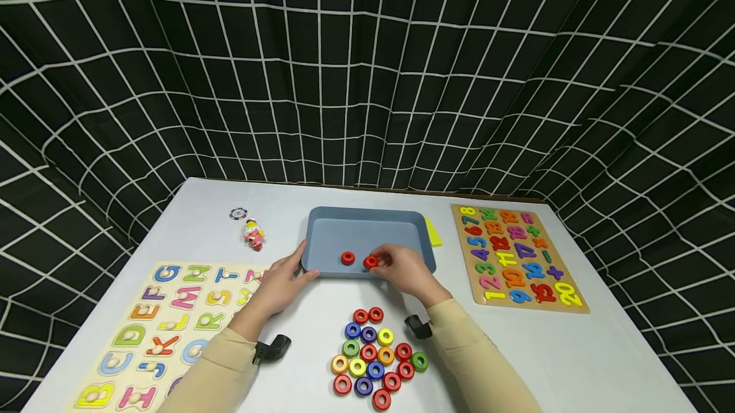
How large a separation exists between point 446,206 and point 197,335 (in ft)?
2.012

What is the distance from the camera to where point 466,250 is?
0.623 metres

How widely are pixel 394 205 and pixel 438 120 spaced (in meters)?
0.248

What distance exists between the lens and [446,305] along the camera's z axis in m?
0.400

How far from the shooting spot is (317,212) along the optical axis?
65.1 cm

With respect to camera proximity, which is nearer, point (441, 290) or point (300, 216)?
point (441, 290)

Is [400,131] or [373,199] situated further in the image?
[373,199]

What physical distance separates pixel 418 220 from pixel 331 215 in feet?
0.696

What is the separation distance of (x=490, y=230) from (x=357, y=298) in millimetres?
382

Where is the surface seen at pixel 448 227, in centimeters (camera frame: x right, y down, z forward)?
(21.4, 5.6, 67.3)

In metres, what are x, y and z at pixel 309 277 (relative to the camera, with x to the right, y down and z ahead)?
(-0.094, 0.143, 0.493)

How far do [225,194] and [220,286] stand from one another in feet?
0.897

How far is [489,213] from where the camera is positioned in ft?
2.350

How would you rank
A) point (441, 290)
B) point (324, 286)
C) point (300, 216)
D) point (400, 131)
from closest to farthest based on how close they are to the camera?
point (441, 290), point (324, 286), point (400, 131), point (300, 216)

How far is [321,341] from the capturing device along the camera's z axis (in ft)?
1.521

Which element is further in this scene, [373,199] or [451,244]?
[373,199]

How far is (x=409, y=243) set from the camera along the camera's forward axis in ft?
2.061

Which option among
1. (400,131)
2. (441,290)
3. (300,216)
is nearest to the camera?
(441,290)

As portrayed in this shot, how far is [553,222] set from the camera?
724mm

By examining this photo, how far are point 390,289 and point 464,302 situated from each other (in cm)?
14.7

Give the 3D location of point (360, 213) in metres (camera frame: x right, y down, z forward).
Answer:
(-0.002, 0.019, 0.672)

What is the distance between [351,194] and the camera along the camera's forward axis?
0.741 metres

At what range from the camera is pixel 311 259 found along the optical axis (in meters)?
0.574
